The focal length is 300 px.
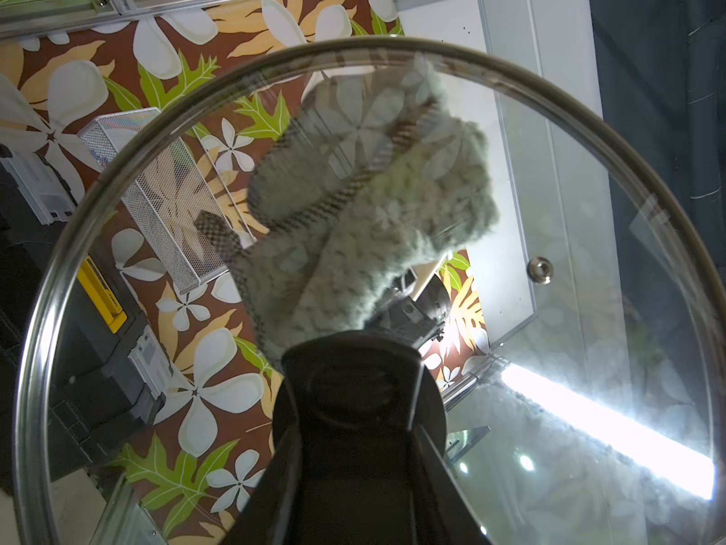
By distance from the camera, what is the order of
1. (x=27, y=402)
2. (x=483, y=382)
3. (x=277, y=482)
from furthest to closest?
(x=483, y=382)
(x=27, y=402)
(x=277, y=482)

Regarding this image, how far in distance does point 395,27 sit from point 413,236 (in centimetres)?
81.7

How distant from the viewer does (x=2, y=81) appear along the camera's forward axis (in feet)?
1.591

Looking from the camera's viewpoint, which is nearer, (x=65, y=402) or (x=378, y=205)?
(x=378, y=205)

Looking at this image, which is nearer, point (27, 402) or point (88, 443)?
point (27, 402)

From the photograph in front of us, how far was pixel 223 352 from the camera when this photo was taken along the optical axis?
2.141ft

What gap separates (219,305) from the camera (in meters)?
0.639

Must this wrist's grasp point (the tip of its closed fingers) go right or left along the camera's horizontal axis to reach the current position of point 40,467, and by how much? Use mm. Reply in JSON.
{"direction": "left", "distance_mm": 128}

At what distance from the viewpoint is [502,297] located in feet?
3.101

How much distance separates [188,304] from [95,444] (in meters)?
0.258

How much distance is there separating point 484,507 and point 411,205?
0.869m

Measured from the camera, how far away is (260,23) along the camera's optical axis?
619 mm

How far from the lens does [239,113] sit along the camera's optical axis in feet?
2.018

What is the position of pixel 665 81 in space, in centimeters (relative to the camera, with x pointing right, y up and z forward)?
(141.8, 84.2, 144.2)

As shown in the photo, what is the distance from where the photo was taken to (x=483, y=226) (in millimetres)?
125

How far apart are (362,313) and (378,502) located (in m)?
0.064

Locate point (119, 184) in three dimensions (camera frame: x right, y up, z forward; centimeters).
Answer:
(-10.9, 3.7, 13.4)

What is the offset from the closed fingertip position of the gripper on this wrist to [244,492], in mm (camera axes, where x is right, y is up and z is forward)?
(-272, -425, 611)

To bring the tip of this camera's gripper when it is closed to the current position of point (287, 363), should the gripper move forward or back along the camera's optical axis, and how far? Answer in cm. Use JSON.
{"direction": "back", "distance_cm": 1.8}

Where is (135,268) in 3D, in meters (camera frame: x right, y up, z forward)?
(-0.436, 0.007, 0.578)

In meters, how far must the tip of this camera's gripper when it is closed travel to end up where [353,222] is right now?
0.076

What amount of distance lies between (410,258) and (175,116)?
0.392ft

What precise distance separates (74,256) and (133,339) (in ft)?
1.429

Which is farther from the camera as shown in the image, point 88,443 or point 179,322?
point 179,322

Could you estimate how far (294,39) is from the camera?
0.648 metres

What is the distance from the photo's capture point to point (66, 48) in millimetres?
509

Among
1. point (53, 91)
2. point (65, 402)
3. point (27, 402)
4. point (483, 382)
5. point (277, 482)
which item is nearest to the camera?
point (277, 482)
